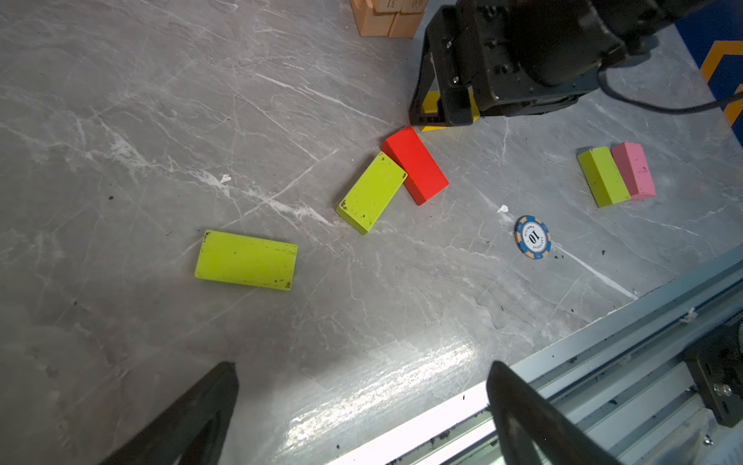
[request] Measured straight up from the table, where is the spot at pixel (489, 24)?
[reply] It's 102 mm up.
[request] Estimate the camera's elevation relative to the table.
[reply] The camera is at 202 mm.
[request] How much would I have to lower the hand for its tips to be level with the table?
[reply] The drop is 101 mm.
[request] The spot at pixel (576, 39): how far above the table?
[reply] It's 126 mm up.
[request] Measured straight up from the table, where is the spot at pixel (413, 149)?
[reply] Its height is 15 mm.
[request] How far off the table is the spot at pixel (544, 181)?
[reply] It's 0 mm up.
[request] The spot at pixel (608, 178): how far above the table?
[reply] It's 15 mm up.
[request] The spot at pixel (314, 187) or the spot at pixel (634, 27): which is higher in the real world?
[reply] The spot at pixel (634, 27) is higher.
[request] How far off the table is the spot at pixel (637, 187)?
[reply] It's 16 mm up.
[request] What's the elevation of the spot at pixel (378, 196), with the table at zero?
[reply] It's 15 mm up.
